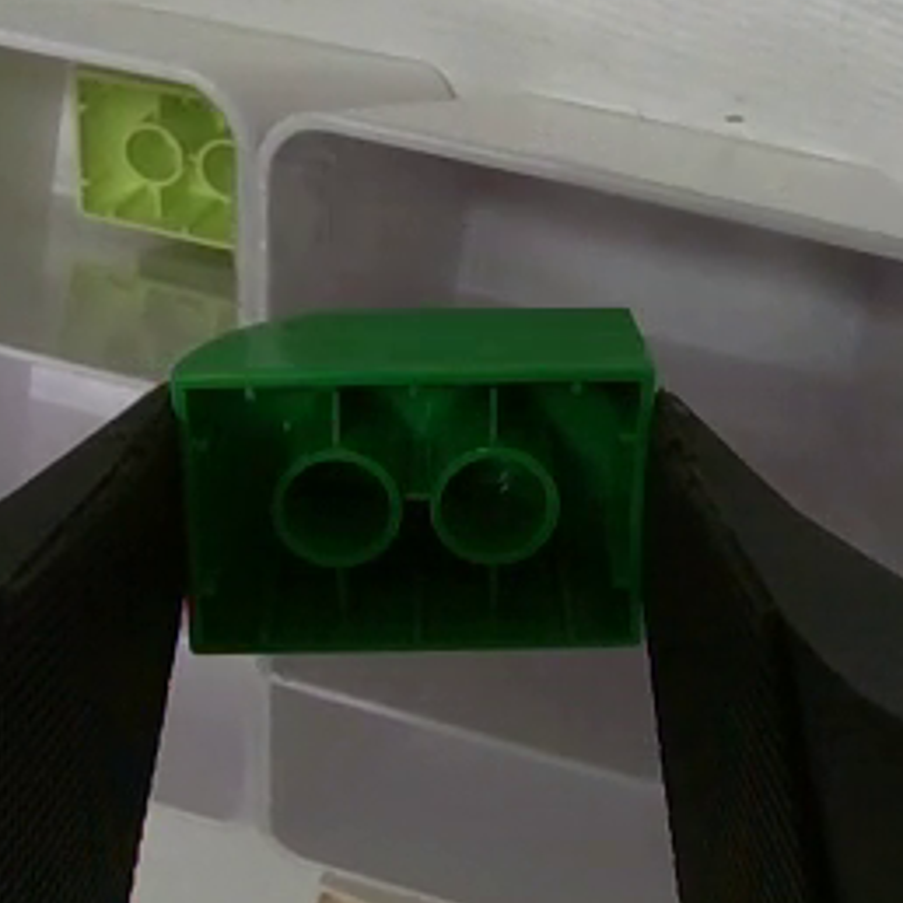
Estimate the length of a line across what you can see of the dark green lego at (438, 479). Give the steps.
Real size ≈ 3.8 cm
Endpoints: (187, 479), (642, 479)
Apparent size = 642 − 187 = 455 px
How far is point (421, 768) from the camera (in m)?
0.273
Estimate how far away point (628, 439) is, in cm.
13.5
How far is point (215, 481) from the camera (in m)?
0.115
